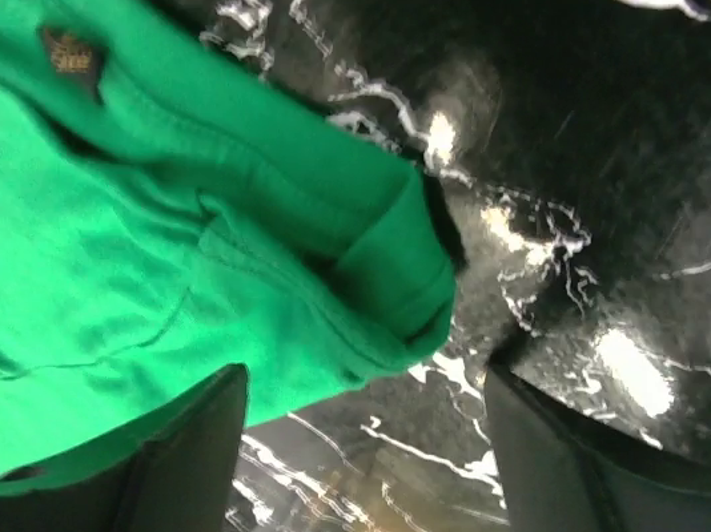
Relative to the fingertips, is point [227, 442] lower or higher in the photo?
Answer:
In the photo, point [227, 442] appears lower than the fingertips.
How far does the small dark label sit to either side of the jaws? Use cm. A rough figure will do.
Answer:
It comes to 6 centimetres left.
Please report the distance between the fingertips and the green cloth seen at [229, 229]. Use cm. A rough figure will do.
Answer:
approx 6 centimetres
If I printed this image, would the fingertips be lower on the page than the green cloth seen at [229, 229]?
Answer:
Yes.
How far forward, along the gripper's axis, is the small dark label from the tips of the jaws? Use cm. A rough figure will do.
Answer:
Roughly 3 centimetres ahead of the tips.
